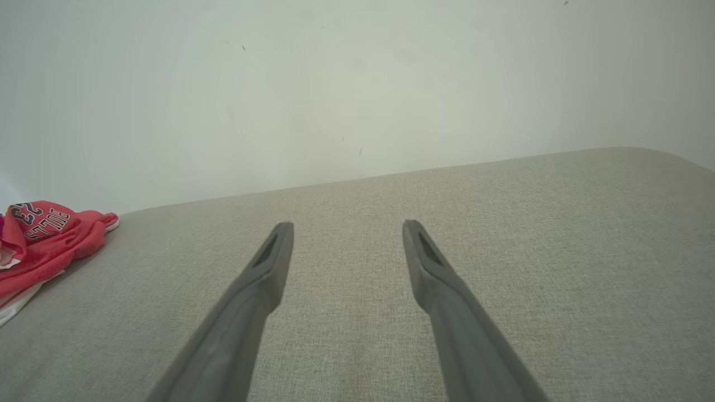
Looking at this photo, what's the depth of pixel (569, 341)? 165 mm
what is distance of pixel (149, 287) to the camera 294 mm
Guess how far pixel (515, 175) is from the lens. 354 mm
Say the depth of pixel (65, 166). 731 mm
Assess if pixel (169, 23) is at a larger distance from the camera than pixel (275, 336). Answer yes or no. Yes
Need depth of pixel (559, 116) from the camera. 498 mm
